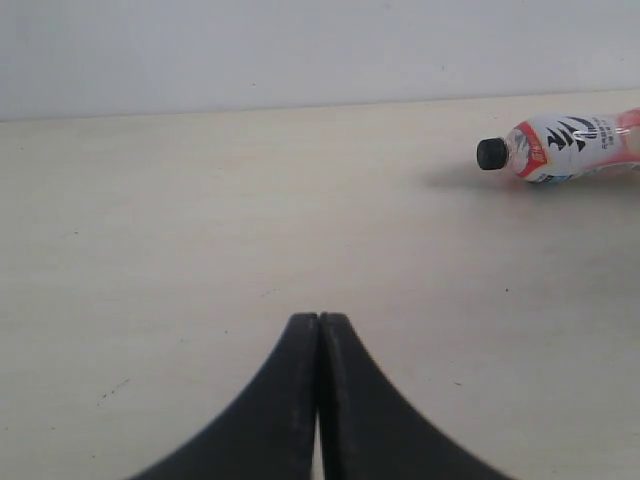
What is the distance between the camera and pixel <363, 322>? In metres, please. Roughly 0.341 m
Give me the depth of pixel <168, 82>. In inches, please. Roughly 25.2 in
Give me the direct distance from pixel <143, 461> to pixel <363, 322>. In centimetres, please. Roughly 15.7 cm
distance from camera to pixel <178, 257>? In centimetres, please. Roughly 41.1 cm
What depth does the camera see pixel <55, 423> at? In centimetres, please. Roughly 29.2 cm
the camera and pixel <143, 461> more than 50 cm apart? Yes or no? No
